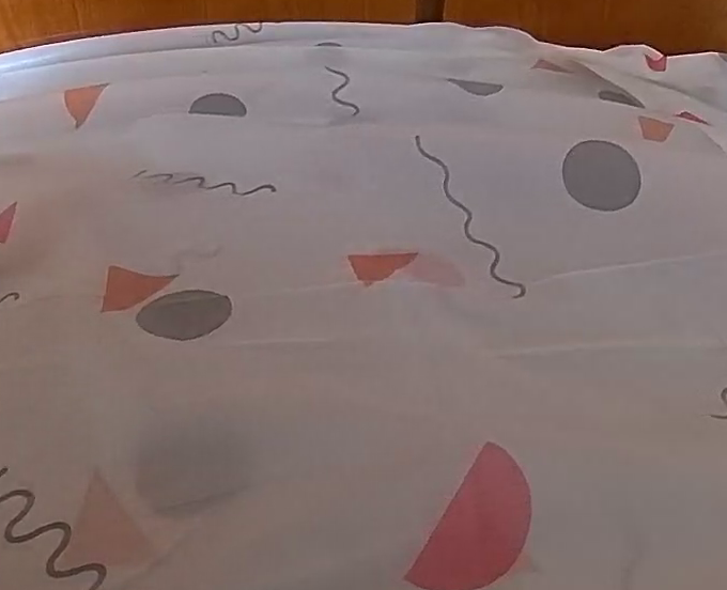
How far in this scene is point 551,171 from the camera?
0.824ft

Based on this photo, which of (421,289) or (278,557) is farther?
(421,289)

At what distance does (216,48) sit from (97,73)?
0.267 ft

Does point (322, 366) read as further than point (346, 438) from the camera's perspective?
Yes

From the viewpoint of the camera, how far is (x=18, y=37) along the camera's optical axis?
426 mm

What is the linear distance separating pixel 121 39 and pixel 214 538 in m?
0.403

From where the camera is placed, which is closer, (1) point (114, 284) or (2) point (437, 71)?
(1) point (114, 284)

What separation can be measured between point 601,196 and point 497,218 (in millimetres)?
42

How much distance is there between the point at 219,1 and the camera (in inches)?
17.16

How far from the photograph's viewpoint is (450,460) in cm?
15.8

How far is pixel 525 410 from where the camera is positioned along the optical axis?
17.3cm

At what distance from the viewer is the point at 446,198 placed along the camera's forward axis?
25.9cm

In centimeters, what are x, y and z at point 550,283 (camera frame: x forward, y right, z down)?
(22.3, 6.4, -0.6)

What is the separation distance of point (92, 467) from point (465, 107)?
25.4 centimetres

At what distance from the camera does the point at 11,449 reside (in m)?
0.156

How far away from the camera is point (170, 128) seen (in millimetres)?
322

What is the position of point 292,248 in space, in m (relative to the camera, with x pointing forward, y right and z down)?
(0.239, -0.025, -0.017)

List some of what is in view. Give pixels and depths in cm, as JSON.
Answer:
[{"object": "counter", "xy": [557, 410], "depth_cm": 17.4}]
